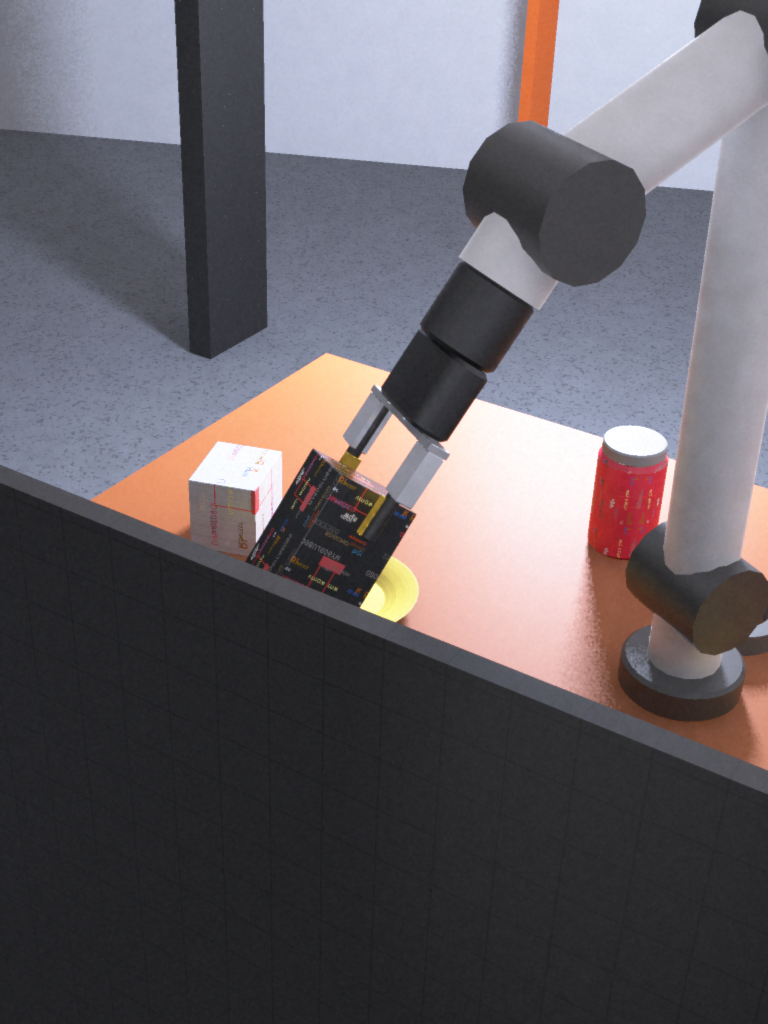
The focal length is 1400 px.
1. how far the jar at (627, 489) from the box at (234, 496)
0.43 m
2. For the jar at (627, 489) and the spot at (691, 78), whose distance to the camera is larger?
the jar at (627, 489)
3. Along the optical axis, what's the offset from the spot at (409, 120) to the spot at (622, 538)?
-3.31 m
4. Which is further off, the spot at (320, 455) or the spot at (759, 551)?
the spot at (759, 551)
